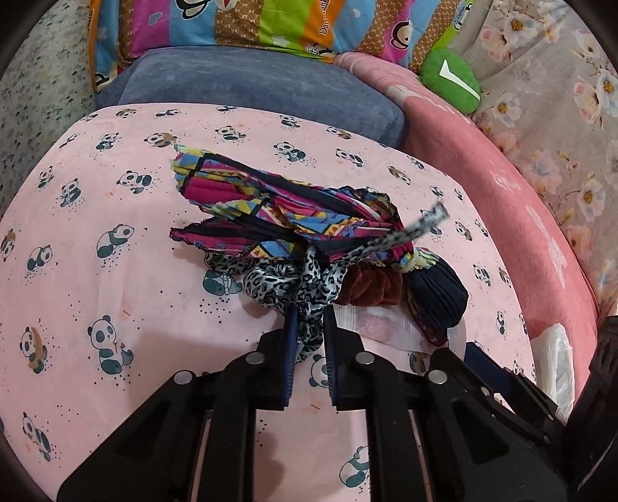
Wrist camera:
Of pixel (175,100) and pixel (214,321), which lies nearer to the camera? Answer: Of pixel (175,100) and pixel (214,321), the one in front from the camera's view is pixel (214,321).
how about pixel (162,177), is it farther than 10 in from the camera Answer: No.
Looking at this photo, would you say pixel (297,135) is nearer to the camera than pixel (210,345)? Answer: No.
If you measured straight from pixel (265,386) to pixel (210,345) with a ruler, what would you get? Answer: The estimated distance from pixel (210,345) to pixel (265,386) is 2.5 in.
